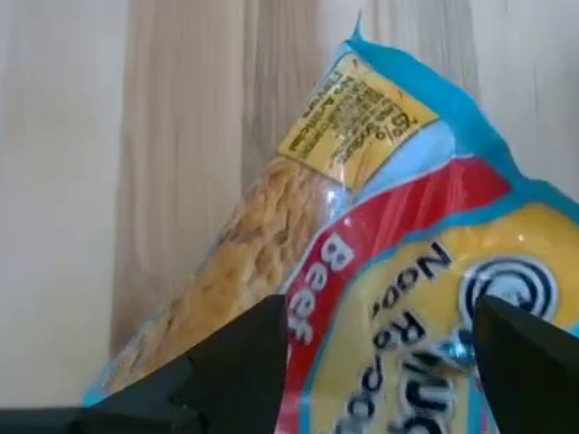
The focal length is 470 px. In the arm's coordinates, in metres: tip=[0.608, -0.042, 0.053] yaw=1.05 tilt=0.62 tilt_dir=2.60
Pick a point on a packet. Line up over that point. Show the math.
Packet: at (393, 225)
Where the gripper would land: (385, 316)
Offset right in the picture ≈ 0.003 m
Offset up in the picture ≈ 0.021 m
Picture right, in the arm's axes = (cos(yaw), sin(yaw)) = (cos(1.05), sin(1.05)) = (0.498, 0.867)
Picture up, in the arm's axes = (-sin(yaw), cos(yaw)) = (-0.867, 0.498)
Move = offset right · picture right + offset up · picture up = 0.003 · (0.498, 0.867) + 0.021 · (-0.867, 0.498) = (-0.017, 0.013) m
Target = tip + move = (0.608, -0.042) + (-0.017, 0.013) = (0.591, -0.029) m
Length of the move = √((-0.017)² + 0.013²) = 0.021 m
Already lined up (within 0.02 m)? 0.021 ≥ 0.02, so no
